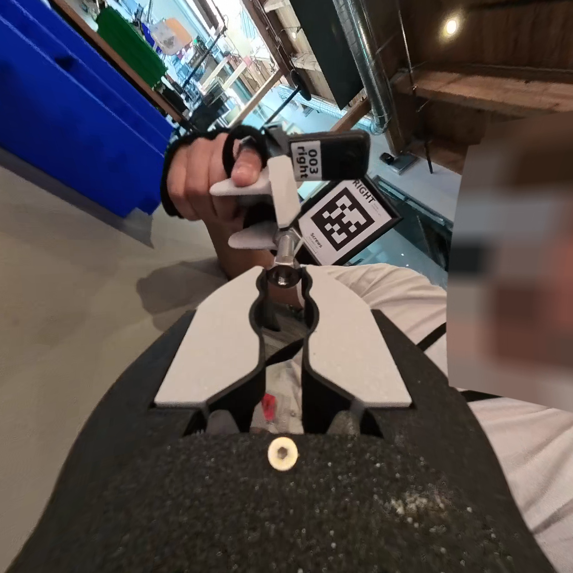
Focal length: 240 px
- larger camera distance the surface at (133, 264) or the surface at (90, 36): the surface at (90, 36)
